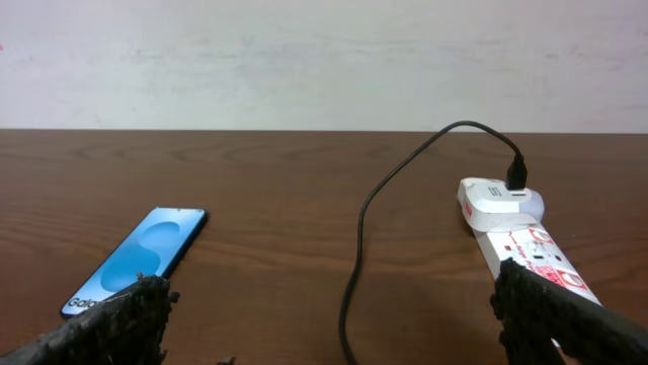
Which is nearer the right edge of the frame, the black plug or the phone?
the black plug

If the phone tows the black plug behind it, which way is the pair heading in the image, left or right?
left

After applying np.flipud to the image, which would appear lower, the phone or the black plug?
the black plug

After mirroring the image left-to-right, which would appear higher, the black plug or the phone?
the black plug

